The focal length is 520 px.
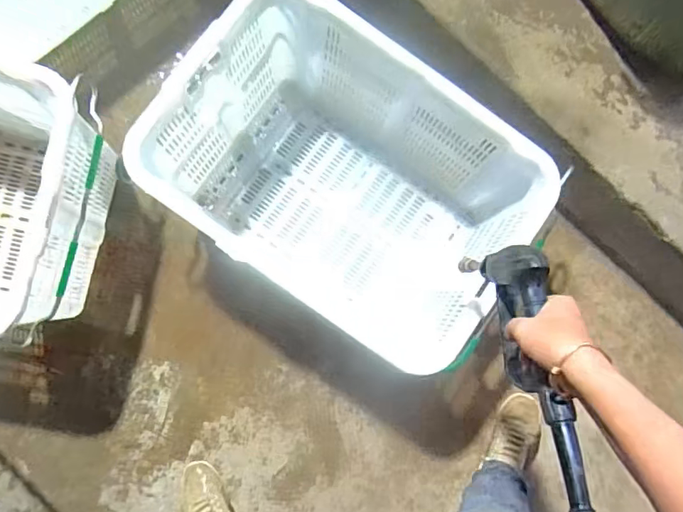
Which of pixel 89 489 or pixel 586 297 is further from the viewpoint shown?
pixel 586 297

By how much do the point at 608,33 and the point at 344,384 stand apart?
35.50 inches

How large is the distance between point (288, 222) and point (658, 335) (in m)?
0.93

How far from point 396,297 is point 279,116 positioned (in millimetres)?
495

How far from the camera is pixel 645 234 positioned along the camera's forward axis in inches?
46.62

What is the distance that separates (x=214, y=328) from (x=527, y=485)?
2.454ft

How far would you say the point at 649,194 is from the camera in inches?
40.76

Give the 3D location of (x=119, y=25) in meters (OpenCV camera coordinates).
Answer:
(-0.483, -0.500, 1.172)

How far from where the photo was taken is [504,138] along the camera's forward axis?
94.5 centimetres

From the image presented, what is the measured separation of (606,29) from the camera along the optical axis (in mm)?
993

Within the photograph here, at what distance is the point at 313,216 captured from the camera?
122.4cm

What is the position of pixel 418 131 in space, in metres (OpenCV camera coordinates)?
(0.163, -0.260, 1.098)

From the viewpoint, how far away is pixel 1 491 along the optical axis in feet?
3.60

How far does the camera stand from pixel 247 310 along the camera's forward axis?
1168mm

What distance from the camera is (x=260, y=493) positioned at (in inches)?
45.84

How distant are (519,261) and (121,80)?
1.01 meters

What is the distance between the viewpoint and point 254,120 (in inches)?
47.75

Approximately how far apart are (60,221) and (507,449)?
989 millimetres

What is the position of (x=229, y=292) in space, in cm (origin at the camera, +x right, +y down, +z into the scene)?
(-24.9, 8.2, 117.4)
